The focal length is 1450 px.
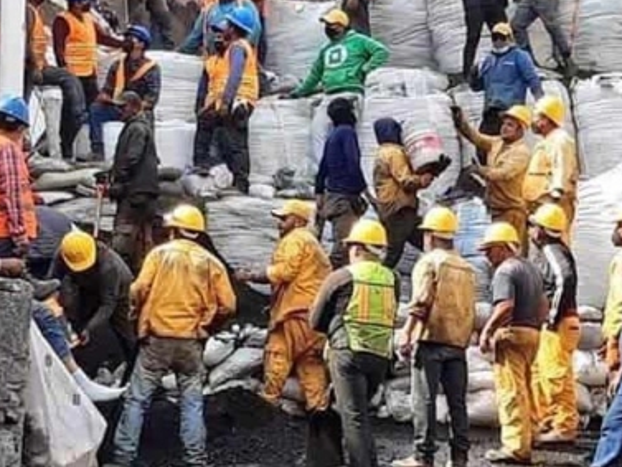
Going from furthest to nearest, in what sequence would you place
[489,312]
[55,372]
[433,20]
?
[433,20]
[489,312]
[55,372]

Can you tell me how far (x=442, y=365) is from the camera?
7278 millimetres

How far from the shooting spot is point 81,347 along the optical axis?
7.68 metres

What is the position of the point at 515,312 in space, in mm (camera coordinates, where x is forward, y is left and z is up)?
(7365, -1040, -403)

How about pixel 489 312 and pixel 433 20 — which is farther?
pixel 433 20

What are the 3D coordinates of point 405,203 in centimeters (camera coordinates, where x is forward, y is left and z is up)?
(880, -57, 18)

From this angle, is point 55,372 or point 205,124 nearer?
point 55,372

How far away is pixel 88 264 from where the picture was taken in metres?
7.40

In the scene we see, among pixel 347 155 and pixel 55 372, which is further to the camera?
pixel 347 155

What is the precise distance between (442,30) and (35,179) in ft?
14.1

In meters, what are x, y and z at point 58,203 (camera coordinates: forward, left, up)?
(9.69, 1.67, 0.20)

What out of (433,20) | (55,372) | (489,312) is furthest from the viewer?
(433,20)

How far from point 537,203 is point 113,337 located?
8.59 ft

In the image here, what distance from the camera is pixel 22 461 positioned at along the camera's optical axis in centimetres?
502

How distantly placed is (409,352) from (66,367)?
1929 mm

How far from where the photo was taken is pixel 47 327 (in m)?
6.65

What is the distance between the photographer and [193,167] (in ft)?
34.8

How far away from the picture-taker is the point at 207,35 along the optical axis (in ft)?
38.4

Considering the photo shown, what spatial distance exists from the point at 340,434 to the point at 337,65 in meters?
3.61

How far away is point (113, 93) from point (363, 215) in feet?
8.68

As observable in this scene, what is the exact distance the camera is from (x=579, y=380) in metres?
8.39

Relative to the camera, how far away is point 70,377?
18.3 feet

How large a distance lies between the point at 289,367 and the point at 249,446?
497 millimetres
